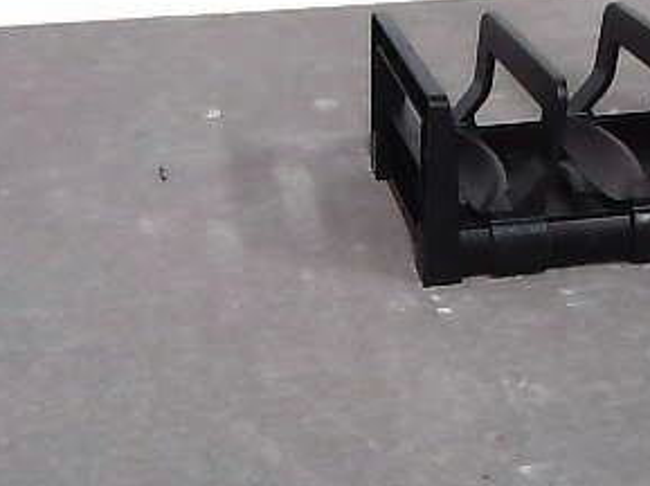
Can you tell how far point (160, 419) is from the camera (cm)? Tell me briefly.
I'd estimate 34.1 centimetres.
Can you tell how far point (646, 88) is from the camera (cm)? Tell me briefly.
Close to 60.0 centimetres.
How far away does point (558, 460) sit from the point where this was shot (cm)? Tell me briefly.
Depth: 31.9 centimetres.
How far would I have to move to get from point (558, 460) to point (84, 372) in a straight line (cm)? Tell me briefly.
It comes to 16.9 centimetres.
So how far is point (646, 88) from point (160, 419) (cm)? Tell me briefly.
I'd say 38.4 centimetres.
